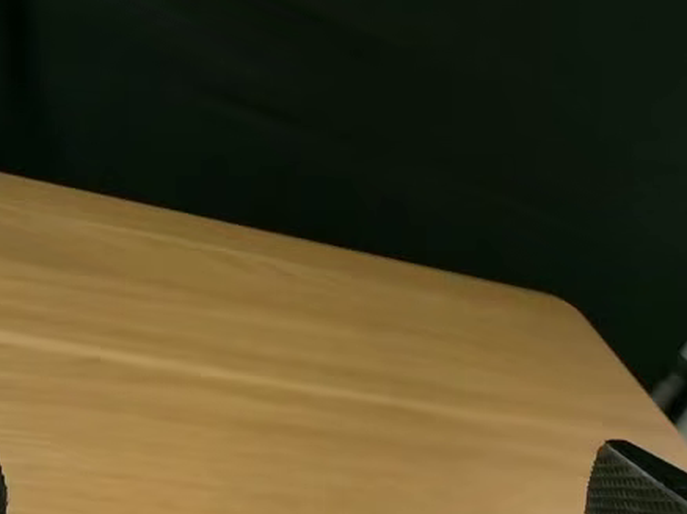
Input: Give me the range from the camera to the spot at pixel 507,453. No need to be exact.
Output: Somewhere near 46 cm.
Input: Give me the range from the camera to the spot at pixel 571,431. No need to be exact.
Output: Somewhere near 51 cm.
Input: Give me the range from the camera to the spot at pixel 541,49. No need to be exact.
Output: Somewhere near 67 cm.
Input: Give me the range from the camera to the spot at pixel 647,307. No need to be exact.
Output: Somewhere near 85 cm.
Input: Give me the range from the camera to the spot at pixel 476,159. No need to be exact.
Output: Somewhere near 72 cm.
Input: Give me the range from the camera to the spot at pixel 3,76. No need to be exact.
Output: Somewhere near 62 cm.
